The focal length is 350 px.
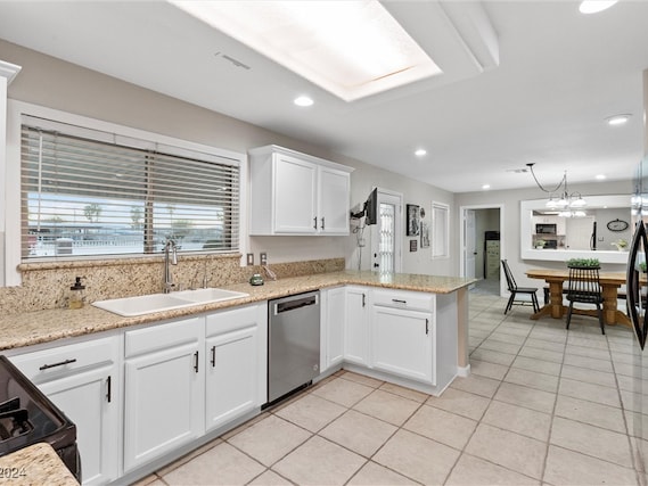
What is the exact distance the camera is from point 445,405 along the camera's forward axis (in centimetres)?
266

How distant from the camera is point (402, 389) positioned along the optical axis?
9.70ft

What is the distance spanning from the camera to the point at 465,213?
8116 mm

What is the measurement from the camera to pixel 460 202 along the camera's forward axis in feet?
26.3

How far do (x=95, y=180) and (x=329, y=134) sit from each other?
2178 millimetres

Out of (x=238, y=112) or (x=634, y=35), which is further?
(x=238, y=112)

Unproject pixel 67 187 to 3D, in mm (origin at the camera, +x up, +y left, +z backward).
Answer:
(345, 1582, -2156)

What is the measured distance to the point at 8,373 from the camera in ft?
3.79

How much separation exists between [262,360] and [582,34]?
108 inches

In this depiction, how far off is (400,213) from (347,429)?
390 cm

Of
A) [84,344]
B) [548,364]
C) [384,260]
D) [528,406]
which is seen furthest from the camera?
[384,260]

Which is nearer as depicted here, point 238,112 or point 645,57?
point 645,57

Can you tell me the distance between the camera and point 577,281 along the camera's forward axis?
498 cm

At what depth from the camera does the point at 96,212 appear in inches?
89.8

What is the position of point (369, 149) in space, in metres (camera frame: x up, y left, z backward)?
(1.13, -0.55, -4.22)

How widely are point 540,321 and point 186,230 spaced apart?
5148mm

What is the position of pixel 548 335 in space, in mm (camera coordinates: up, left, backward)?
(-1199, -2917, -4509)

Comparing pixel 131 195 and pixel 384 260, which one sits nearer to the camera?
pixel 131 195

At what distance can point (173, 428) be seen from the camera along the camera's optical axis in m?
1.96

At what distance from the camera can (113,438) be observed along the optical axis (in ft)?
5.66

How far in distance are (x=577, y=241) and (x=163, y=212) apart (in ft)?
24.5

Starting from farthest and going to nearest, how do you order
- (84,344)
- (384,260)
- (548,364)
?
(384,260)
(548,364)
(84,344)

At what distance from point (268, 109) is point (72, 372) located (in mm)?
2254
